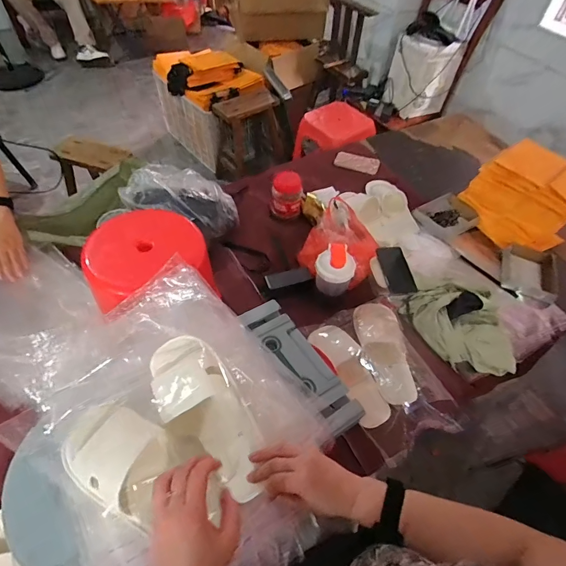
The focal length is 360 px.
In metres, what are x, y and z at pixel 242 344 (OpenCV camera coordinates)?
(-0.071, 0.108, 0.628)

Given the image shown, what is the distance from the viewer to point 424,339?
0.99 meters

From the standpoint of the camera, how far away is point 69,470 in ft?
1.60

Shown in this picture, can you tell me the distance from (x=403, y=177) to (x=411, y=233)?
0.54m

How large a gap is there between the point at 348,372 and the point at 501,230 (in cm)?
94.5

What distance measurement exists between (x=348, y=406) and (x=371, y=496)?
189 millimetres

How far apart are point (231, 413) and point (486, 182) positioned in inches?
48.27

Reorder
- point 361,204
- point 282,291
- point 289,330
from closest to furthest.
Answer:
point 289,330
point 282,291
point 361,204

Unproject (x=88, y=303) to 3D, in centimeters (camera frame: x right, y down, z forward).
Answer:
(-52.2, 5.8, 97.2)

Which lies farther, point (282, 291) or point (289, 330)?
point (282, 291)

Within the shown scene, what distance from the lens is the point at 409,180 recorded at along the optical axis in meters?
1.66

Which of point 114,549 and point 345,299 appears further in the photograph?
point 345,299

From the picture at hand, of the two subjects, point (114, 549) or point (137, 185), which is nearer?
point (114, 549)

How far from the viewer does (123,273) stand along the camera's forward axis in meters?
0.79

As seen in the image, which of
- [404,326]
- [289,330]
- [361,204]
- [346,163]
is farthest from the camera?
[346,163]

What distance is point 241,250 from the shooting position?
122.0 centimetres

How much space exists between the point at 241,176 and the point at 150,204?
5.179 ft

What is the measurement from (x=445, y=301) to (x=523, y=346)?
29.6cm

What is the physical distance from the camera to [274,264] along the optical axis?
1.21m

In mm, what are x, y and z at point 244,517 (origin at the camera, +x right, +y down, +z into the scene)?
(-54, 333, 493)

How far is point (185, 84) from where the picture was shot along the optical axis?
2.57 m

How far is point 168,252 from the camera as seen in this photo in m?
0.82

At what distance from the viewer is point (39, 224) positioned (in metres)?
1.23
